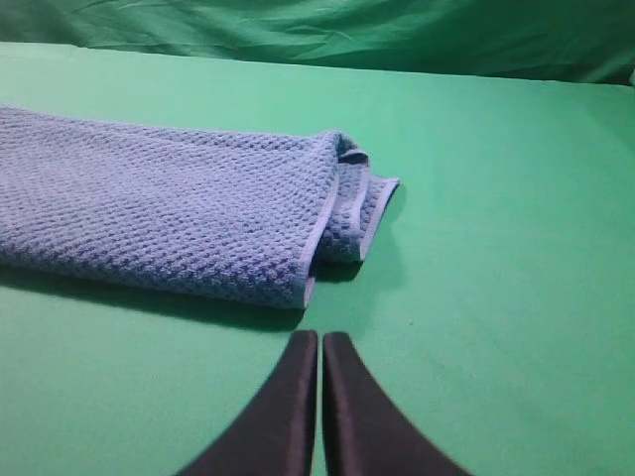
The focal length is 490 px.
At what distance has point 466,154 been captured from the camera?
0.475 m

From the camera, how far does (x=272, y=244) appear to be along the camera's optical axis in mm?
316

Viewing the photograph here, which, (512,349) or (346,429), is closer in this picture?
(346,429)

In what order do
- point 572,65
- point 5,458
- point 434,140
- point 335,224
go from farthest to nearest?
point 572,65 > point 434,140 > point 335,224 > point 5,458

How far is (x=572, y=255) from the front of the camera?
35.1 cm

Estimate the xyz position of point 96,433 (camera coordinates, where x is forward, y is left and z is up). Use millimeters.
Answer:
(248, 111, -105)

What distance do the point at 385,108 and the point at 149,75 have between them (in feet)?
1.097

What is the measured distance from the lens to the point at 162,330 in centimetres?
30.2

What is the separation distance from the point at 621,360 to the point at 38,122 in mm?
520

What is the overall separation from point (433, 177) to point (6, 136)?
0.399 meters

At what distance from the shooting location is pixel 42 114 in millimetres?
495

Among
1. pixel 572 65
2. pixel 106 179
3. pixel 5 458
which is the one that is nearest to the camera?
pixel 5 458

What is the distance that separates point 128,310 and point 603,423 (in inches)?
10.92

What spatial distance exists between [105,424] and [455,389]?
183 mm

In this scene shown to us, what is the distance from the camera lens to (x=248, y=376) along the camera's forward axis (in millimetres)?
274

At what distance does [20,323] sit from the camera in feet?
1.013

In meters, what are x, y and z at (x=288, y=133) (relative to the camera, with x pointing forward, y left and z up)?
(0.522, 0.031, 0.098)

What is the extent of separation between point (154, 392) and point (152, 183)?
188mm

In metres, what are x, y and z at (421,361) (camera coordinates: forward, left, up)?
(0.280, -0.059, -0.078)

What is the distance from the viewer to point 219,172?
1.355 ft

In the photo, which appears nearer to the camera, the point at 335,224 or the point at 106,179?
the point at 335,224

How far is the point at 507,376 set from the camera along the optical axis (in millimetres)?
271

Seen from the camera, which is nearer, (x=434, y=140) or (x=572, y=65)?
(x=434, y=140)
